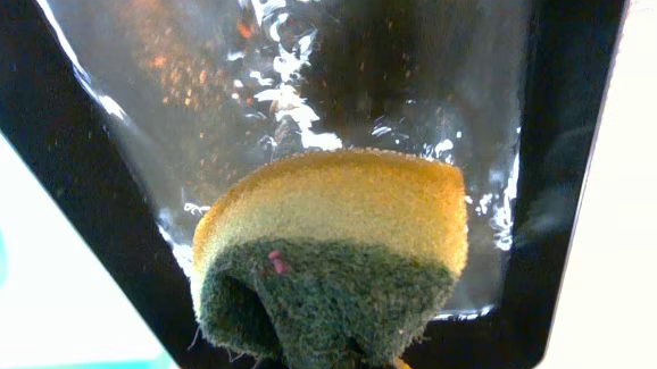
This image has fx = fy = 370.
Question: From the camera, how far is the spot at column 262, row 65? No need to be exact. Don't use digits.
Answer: fourteen centimetres

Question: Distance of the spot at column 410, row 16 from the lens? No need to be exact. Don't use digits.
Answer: thirteen centimetres

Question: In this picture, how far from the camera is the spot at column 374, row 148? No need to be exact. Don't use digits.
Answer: sixteen centimetres

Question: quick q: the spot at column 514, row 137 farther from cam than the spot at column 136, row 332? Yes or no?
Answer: no

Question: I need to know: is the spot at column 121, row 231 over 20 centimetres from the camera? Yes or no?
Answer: no

